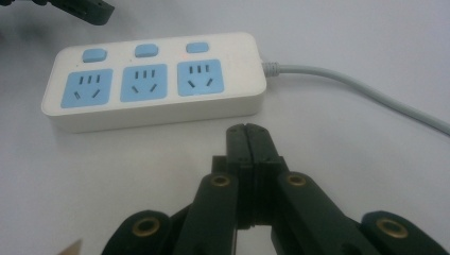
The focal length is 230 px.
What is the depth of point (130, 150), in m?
0.18
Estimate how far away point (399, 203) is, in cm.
16.3
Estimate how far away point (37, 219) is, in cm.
15.5
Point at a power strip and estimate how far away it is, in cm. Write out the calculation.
Position in the image: (126, 84)
Opposite edges: (45, 92), (262, 70)
Size in pixels = sqrt((262 - 45)**2 + (92 - 70)**2) = 218 px
Actual size ~ 16.4 cm
Depth = focal length * actual size / size in pixels = 230 * 16.4 / 218 = 17.3 cm
